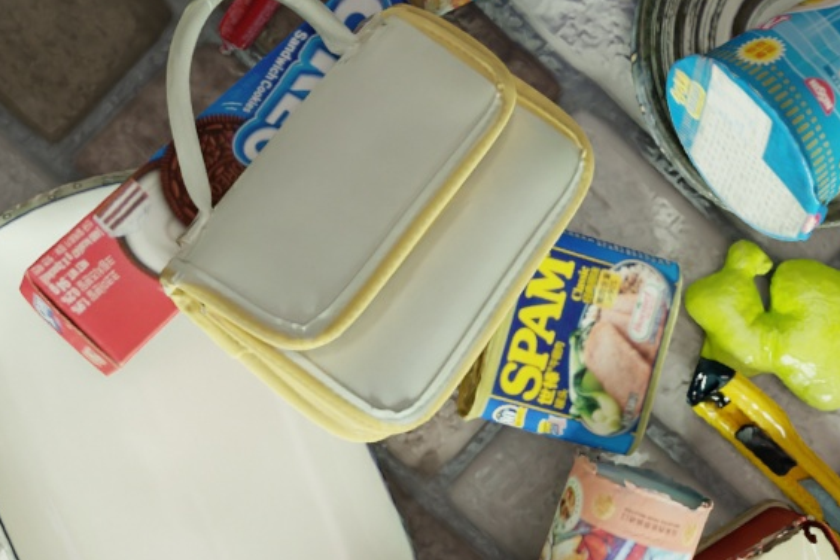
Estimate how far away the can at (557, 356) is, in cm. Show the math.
Endpoints: (603, 240), (547, 436)
Real span ~ 9.8 cm
Apparent span = sqrt((603 - 547)**2 + (436 - 240)**2) = 204 px
Focal length ~ 1370 px
Depth = focal length * real span / apparent span = 1370 * 9.8 / 204 = 65.8 cm
